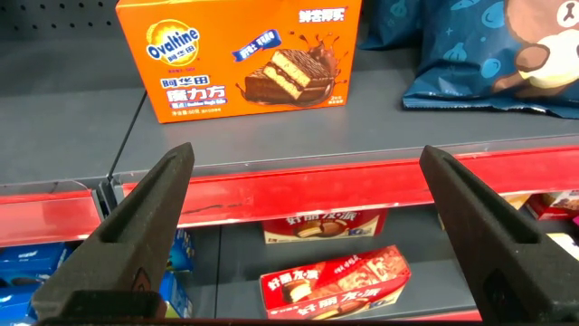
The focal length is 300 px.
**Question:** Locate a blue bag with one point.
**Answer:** (488, 45)

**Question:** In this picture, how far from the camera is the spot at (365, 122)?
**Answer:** 30.5cm.

